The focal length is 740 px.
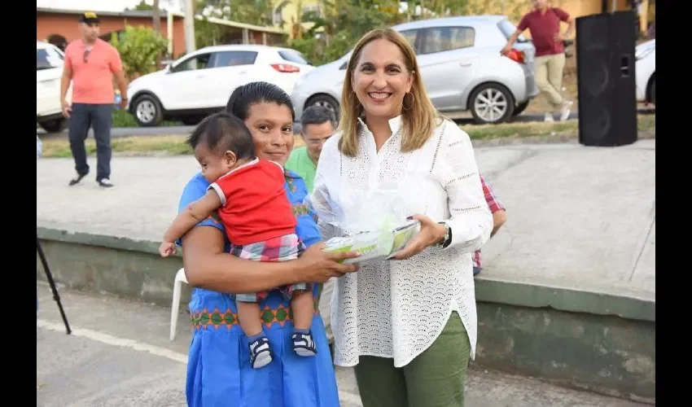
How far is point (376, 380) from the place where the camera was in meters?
2.58

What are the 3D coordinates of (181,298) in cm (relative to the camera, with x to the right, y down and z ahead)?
(-122, 71, 547)

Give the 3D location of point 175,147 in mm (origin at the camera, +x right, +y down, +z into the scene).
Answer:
(-2579, -843, 11117)

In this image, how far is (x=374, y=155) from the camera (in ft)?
8.18

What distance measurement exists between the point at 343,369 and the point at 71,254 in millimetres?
3017

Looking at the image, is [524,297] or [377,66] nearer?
[377,66]

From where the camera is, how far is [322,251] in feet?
6.88

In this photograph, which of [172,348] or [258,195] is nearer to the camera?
[258,195]

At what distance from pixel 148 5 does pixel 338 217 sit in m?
42.3

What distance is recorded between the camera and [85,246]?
6.12m

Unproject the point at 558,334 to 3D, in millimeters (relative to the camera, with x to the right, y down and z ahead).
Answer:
(1129, 697, 3898)

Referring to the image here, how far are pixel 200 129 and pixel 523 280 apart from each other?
2.44 m

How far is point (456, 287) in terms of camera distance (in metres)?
2.47

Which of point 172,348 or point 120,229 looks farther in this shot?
point 120,229

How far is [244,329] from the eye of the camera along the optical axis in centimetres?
215

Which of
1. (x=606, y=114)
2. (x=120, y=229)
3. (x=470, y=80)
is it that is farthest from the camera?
(x=470, y=80)

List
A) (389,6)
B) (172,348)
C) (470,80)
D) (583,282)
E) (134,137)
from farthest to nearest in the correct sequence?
(389,6)
(134,137)
(470,80)
(172,348)
(583,282)

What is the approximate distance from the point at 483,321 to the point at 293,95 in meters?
8.89

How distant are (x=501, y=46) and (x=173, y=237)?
382 inches

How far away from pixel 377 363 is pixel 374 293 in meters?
0.26

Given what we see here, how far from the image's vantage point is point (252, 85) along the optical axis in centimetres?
232

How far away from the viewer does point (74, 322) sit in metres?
5.48

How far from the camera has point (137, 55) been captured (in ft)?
72.7
